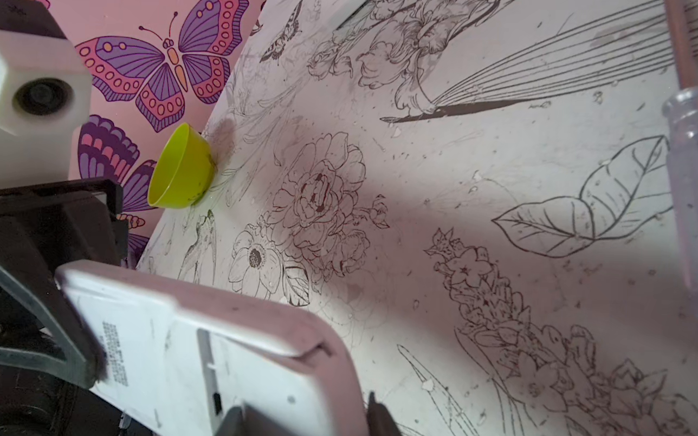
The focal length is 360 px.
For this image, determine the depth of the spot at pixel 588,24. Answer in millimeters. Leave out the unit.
190
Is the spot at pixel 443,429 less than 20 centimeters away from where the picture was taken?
Yes.
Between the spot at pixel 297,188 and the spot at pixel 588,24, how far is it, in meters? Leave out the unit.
0.213
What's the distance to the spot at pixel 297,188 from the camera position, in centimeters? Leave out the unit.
31.7
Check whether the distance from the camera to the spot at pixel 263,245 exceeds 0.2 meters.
Yes.
